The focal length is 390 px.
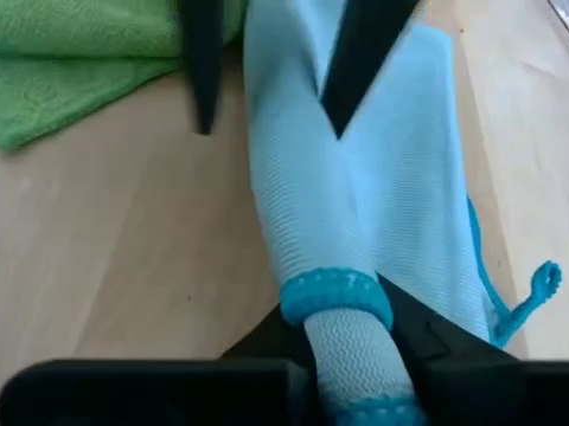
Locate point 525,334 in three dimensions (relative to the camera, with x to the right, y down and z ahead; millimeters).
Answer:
(87, 44, 134)

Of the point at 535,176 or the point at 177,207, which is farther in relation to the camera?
the point at 535,176

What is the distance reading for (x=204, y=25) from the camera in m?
0.09

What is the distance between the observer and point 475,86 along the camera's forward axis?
0.21m

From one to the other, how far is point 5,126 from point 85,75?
0.03 metres

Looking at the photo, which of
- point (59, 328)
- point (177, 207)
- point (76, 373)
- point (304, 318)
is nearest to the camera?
point (76, 373)

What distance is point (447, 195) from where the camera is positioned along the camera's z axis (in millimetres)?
139

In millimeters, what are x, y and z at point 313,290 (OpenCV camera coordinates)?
(5, 13, 65)

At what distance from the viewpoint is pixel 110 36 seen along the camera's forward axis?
0.414 feet

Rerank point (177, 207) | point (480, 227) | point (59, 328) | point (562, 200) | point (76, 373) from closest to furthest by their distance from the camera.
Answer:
1. point (76, 373)
2. point (59, 328)
3. point (177, 207)
4. point (480, 227)
5. point (562, 200)

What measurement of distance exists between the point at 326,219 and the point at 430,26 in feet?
0.66

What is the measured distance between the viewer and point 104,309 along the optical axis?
3.88 inches

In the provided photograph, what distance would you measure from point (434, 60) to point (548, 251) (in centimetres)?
10.5

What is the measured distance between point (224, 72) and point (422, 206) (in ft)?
0.30

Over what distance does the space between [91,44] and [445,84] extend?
5.92 inches

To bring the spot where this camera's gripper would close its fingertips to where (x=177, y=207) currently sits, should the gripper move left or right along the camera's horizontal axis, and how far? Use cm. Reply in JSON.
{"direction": "left", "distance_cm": 4.8}

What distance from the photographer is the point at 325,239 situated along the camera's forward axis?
74 mm

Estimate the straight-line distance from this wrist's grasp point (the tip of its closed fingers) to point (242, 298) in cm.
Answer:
2.8

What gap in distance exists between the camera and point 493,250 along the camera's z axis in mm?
150

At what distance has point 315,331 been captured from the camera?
2.55 inches

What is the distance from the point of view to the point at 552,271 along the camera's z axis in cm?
14.6

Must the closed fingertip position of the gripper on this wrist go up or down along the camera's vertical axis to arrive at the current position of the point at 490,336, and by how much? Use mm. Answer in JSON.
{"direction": "down", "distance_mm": 21}

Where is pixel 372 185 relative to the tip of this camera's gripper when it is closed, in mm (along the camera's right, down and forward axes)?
(16, -29, 24)

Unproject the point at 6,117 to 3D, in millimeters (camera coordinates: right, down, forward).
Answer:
(-80, -28, 113)

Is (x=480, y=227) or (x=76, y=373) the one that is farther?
(x=480, y=227)

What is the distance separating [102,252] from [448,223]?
0.362 feet
